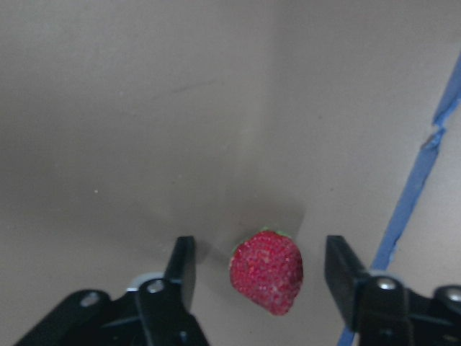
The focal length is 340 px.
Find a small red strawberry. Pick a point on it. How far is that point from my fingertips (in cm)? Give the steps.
Where the fingertips would meet: at (260, 253), depth ~ 15.9 cm
Small red strawberry: at (266, 263), depth ~ 13.7 cm
Ahead = object depth - fingertip depth = 13.7 - 15.9 = -2.2 cm
Right of the fingertips ~ 0.1 cm
Down from the fingertips ~ -0.2 cm
Straight-line distance = sqrt(ahead**2 + right**2 + down**2) = sqrt((-2.2)**2 + 0.1**2 + (-0.2)**2) = 2.2 cm
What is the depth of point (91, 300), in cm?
10.1
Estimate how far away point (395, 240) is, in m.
0.169
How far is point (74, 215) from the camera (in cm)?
13.7
